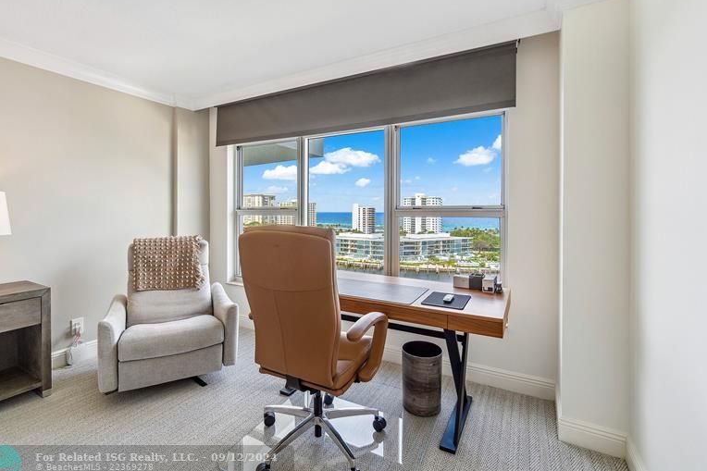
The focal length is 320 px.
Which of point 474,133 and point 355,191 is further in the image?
point 355,191

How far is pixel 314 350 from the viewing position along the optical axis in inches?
56.3

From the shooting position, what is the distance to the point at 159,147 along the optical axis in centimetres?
330

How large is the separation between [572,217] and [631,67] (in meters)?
0.77

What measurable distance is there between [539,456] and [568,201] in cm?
135

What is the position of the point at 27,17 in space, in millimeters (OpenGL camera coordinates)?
(-2061, 1381, -2032)

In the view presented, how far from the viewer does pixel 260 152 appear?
3638mm

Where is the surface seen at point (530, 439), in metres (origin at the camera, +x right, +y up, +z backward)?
(0.99, -1.14, -1.79)

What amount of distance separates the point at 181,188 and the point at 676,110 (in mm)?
3796

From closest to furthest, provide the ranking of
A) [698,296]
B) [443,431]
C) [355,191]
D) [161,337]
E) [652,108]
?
[698,296]
[652,108]
[443,431]
[161,337]
[355,191]

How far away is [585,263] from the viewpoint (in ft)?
5.62

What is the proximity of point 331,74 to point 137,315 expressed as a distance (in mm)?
2479

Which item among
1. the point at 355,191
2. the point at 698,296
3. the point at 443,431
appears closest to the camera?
the point at 698,296

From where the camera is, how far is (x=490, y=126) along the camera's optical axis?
242cm

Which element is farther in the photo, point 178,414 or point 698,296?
point 178,414

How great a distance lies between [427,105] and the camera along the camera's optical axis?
238 centimetres

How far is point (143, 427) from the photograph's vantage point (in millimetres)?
1879

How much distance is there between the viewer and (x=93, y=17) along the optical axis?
2.03 metres

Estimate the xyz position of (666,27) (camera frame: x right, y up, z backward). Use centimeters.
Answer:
(121, 80, -123)

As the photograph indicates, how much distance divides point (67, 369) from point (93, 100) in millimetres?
2260

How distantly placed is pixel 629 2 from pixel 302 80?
2.22 m

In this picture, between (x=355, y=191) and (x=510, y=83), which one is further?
(x=355, y=191)

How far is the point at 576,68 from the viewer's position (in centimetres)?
172
